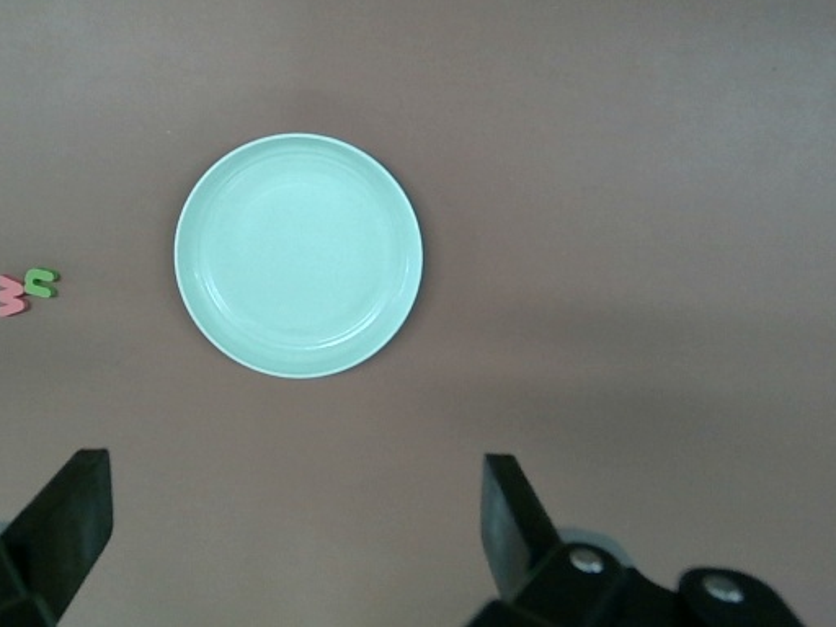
Looking at the wrist camera feed, what's the up/down separation between the blue plate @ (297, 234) and the gripper's pointing line in cm?
2.1 centimeters up
What's the along-axis gap between the gripper tips and the blue plate in cm?
36.5 centimeters
left or right to line up w/ the blue plate?
Left
